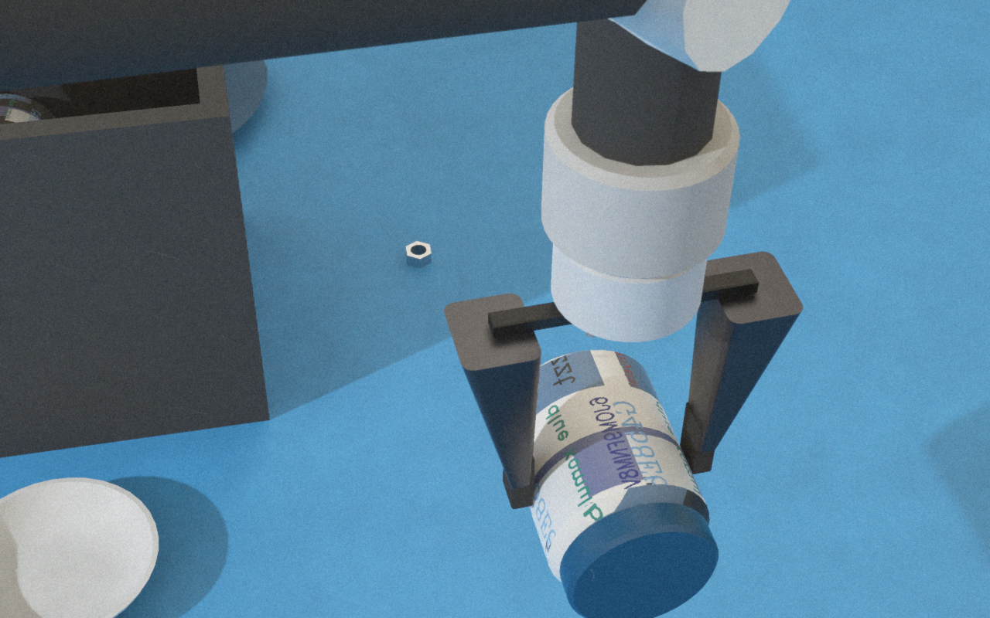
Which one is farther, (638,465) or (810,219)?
(810,219)

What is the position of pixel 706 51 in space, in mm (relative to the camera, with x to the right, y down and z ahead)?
(61, -74, 414)

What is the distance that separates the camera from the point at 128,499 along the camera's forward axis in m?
0.780

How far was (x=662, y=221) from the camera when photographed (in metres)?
0.464

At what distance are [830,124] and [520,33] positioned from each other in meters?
0.263

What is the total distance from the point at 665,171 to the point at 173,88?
523 millimetres

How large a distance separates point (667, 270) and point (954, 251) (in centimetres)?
56.0

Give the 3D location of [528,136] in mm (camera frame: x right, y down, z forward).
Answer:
(25, -129, 1068)

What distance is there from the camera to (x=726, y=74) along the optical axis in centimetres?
113.2

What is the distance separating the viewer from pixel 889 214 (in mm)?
1007

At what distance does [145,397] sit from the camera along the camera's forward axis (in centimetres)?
82.0

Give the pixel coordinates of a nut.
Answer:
(416, 258)

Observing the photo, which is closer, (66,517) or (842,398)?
(66,517)

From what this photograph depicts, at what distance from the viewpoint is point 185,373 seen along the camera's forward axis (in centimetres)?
81.4

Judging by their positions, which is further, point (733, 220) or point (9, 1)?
point (733, 220)

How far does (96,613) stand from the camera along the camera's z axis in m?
0.745

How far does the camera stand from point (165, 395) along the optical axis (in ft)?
2.698

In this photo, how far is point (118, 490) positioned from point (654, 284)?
1.332ft
